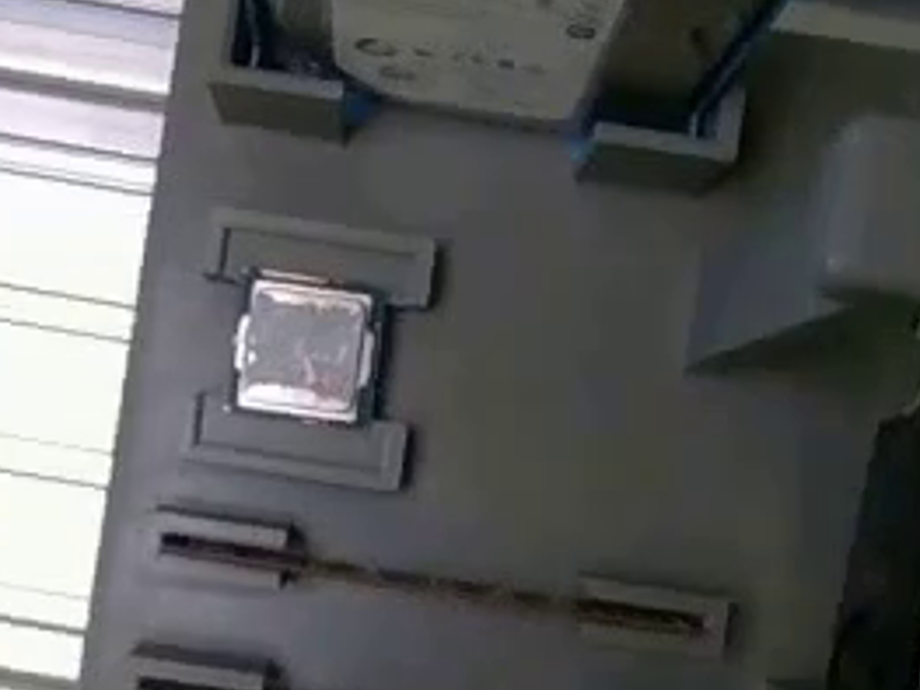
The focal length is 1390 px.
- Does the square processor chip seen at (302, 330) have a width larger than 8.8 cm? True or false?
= False
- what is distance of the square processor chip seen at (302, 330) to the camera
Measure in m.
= 0.35
